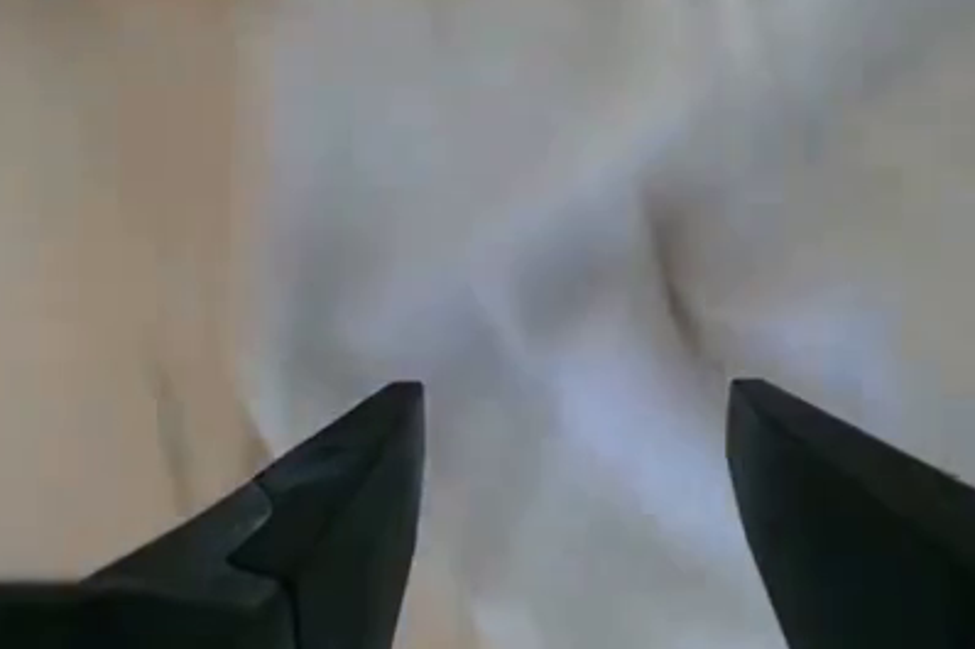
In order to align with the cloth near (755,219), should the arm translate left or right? Right, I think.
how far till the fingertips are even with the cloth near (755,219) Roughly 3.4 inches.
